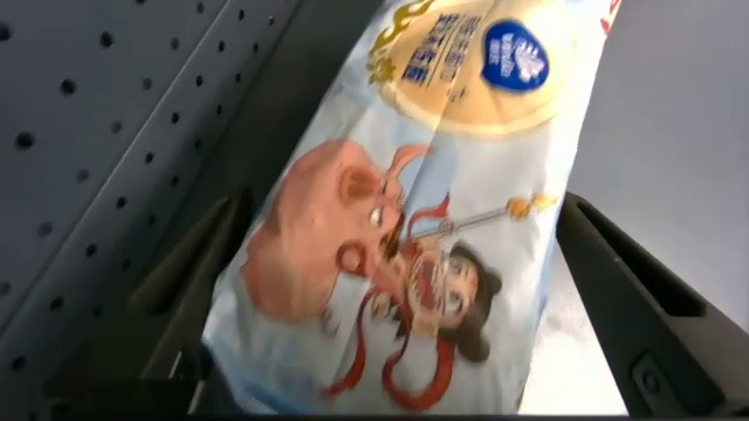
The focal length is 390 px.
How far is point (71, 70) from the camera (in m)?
0.151
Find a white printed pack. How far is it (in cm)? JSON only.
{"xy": [380, 292], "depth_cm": 8.9}
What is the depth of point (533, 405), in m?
0.166
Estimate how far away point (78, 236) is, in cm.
17.0
